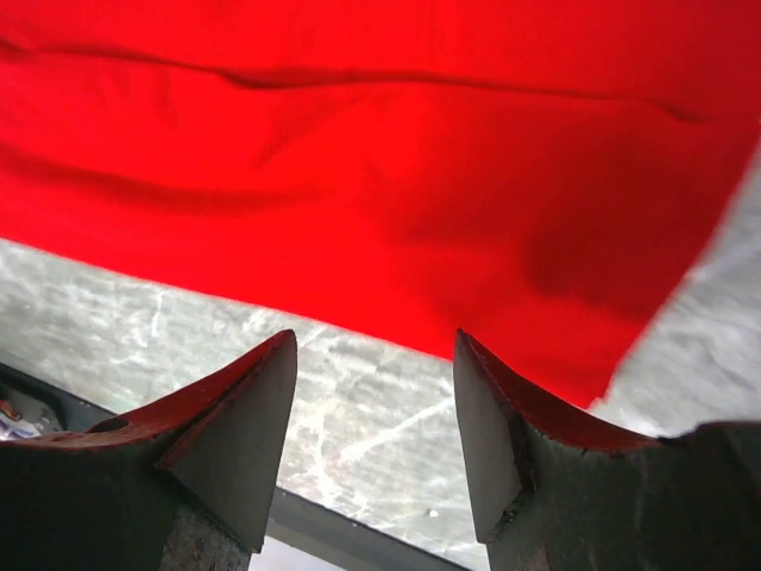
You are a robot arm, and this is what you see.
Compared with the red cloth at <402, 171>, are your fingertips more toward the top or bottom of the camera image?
bottom
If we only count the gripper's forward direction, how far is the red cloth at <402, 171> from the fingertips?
around 57 millimetres
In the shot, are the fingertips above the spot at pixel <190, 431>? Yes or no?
yes
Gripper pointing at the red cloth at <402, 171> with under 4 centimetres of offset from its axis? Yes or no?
yes
